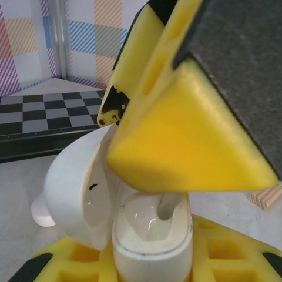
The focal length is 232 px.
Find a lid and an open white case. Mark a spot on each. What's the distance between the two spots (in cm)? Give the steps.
Lid: pixel (79, 188), depth ≈ 4.8 cm
Open white case: pixel (153, 243), depth ≈ 5.2 cm
Difference across the image ≈ 2.0 cm
Depth difference = 5.2 - 4.8 = 0.4 cm
Distance = √(difference across the image² + depth difference²) = √(2.0² + 0.4²) = 2.0 cm
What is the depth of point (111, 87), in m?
0.108
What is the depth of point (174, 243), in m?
0.051
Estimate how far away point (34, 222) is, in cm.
28.8
